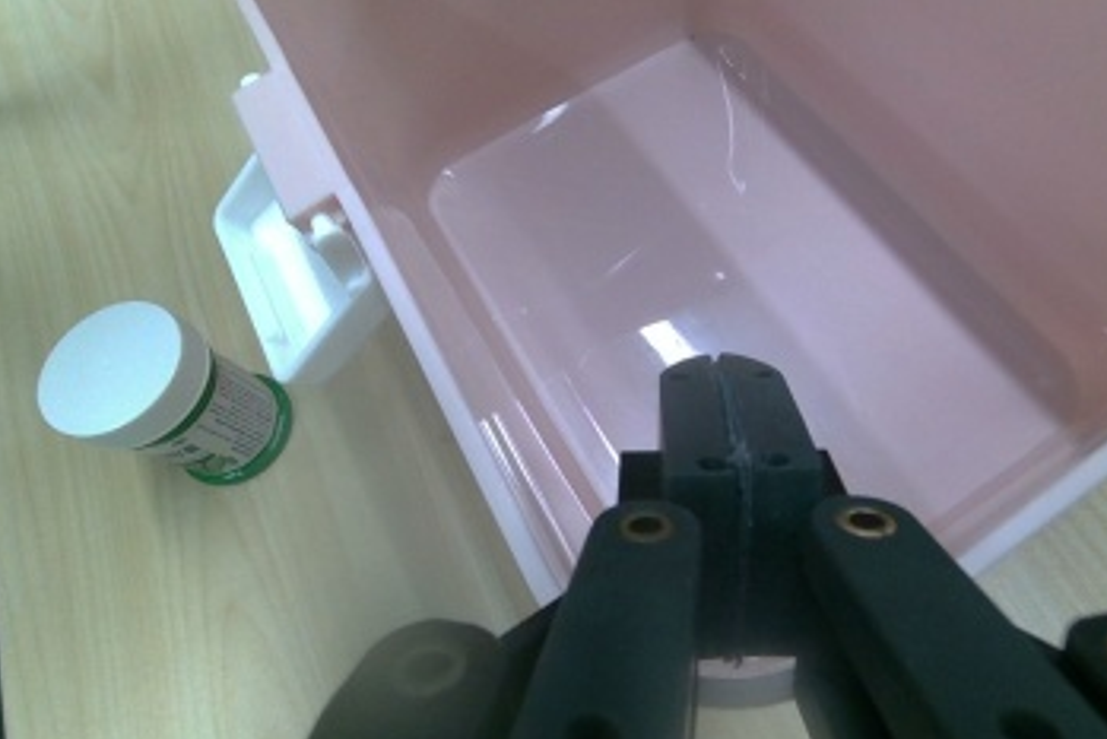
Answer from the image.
**Does the bottle stretch wider than 0.7 inches? Reply YES or NO.**
YES

